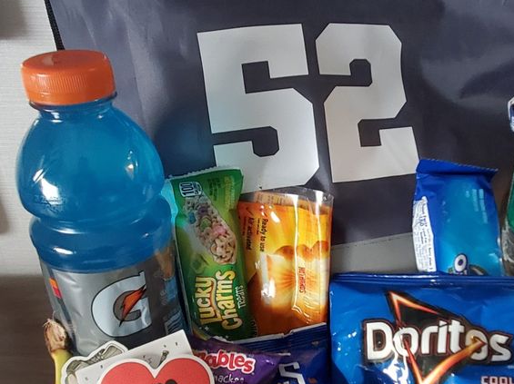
The real-world width of the blue gatorade bottle at x=96, y=205 is close to 67 mm.
